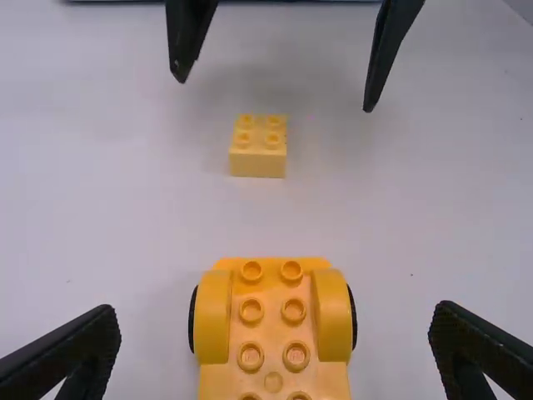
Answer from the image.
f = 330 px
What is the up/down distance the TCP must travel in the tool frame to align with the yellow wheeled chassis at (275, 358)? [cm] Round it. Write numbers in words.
three centimetres down

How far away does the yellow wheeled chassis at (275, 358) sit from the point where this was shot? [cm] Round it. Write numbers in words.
eleven centimetres

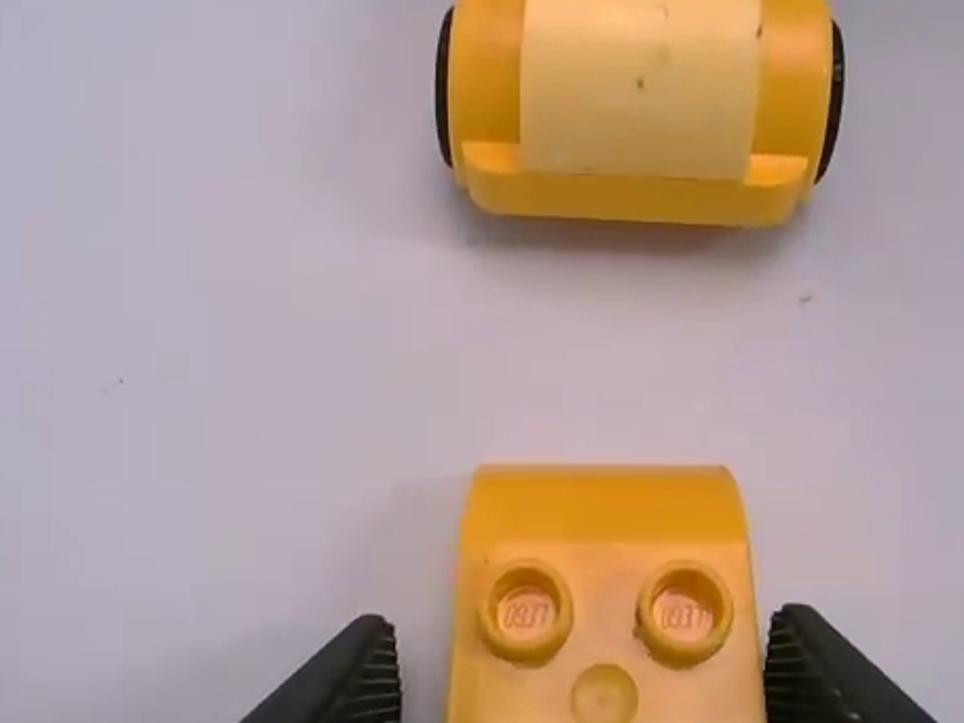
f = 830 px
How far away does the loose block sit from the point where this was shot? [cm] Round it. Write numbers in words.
eight centimetres

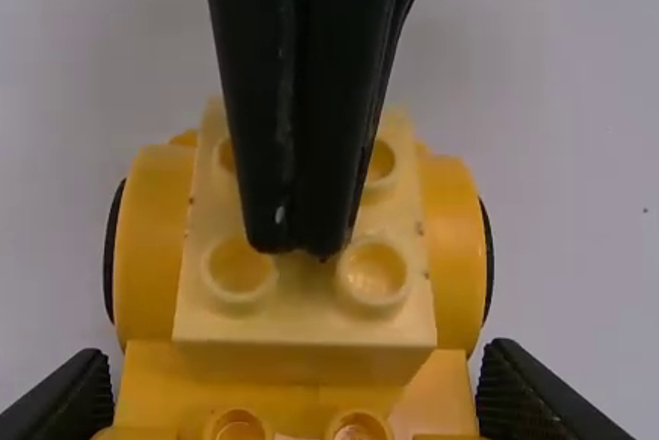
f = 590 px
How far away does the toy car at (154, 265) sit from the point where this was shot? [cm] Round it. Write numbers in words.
nine centimetres

